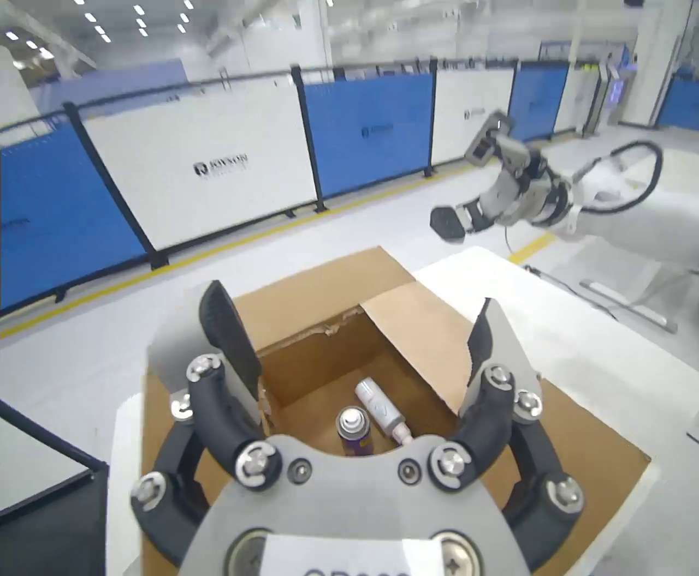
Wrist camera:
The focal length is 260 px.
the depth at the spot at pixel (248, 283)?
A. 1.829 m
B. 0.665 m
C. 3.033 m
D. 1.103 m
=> A
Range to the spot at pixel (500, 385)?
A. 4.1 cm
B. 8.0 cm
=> B
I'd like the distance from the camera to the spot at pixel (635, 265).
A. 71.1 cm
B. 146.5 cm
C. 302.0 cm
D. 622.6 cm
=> B
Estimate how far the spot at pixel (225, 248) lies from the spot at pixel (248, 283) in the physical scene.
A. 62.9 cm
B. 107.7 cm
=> A
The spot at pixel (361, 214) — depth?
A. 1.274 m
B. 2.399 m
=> B
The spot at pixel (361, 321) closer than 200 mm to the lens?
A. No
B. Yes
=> A
